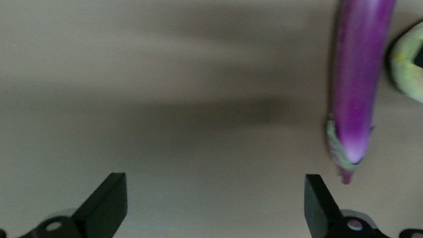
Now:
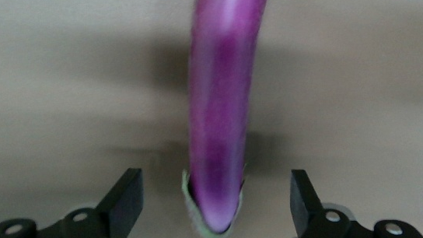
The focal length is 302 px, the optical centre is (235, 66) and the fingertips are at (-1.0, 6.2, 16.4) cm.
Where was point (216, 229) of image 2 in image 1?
[352, 161]
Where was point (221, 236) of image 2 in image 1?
[355, 166]
